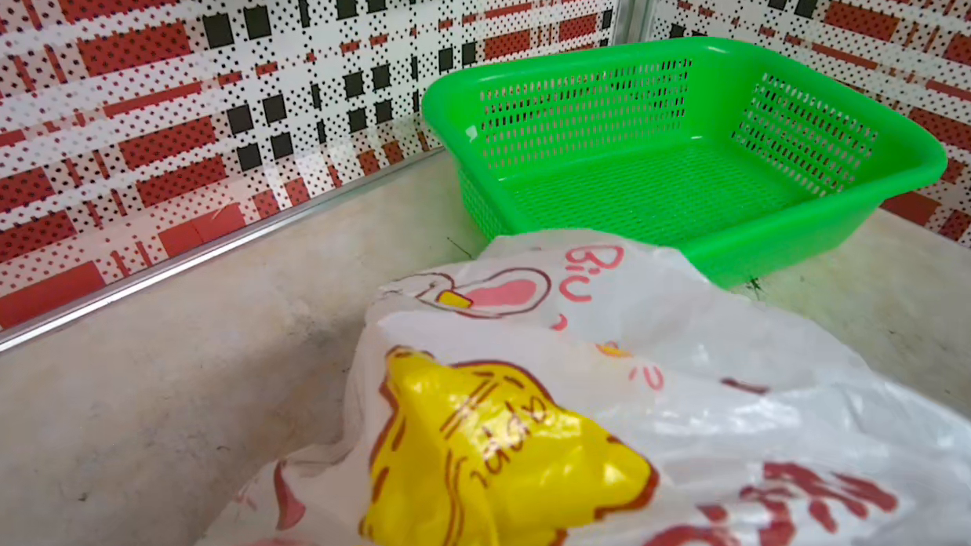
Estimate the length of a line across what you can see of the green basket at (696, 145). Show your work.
True span ≈ 34.3 cm
Edges: (424, 101), (892, 196)
Span in pixels = sqrt((892 - 424)^2 + (196 - 101)^2) = 478 px
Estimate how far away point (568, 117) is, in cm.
52.0
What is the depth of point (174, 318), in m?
0.374
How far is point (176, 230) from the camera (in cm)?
44.8
